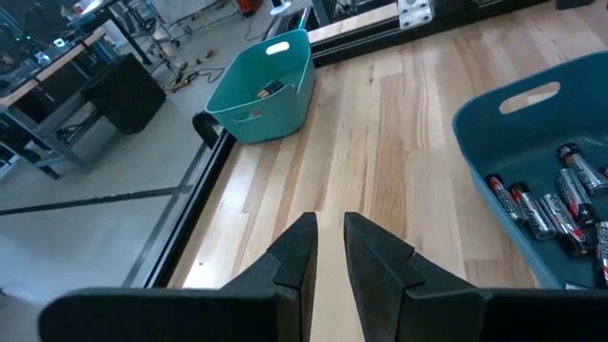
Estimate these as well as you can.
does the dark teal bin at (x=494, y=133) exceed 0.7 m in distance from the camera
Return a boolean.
false
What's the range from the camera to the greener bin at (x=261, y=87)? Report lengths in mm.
About 598 mm from the camera.
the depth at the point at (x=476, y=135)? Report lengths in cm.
Around 26.3 cm.
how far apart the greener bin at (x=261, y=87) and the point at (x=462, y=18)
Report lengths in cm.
Roughly 35.9 cm in a straight line.
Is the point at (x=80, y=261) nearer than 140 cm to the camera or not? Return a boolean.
false
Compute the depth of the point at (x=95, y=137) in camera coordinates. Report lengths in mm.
Approximately 3583 mm.
